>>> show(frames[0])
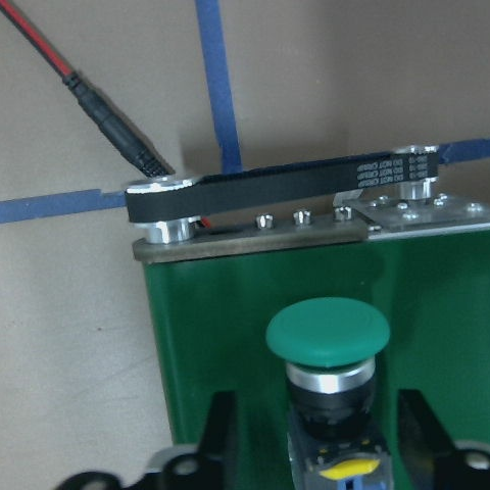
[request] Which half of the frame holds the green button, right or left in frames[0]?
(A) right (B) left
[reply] A
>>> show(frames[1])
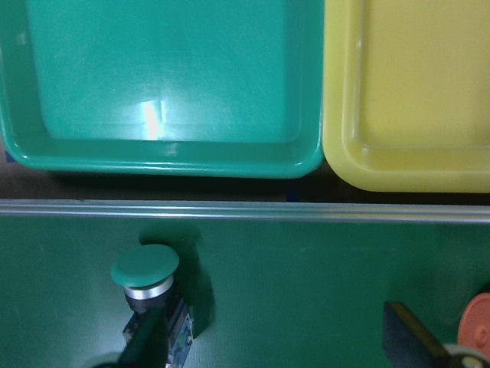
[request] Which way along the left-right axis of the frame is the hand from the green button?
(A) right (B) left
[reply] A
